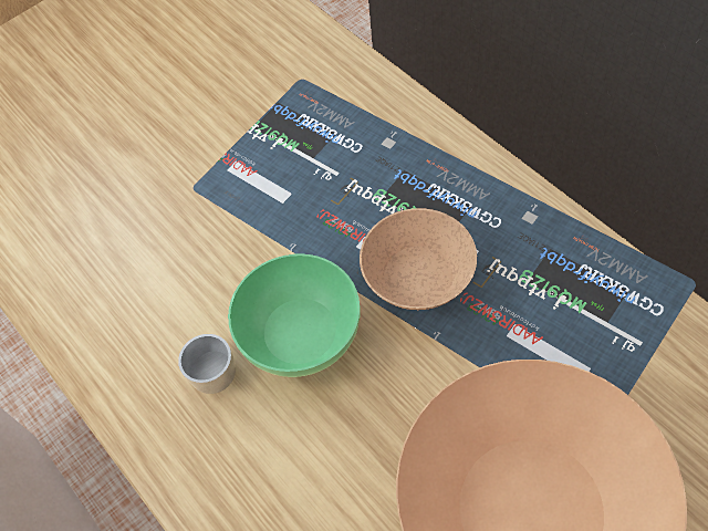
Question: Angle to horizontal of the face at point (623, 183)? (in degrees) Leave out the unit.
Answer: 90

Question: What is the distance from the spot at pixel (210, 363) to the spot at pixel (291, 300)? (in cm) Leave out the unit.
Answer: 10.4

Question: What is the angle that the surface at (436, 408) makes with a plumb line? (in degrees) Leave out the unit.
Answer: 29

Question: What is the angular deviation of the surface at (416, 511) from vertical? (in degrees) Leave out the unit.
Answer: 40

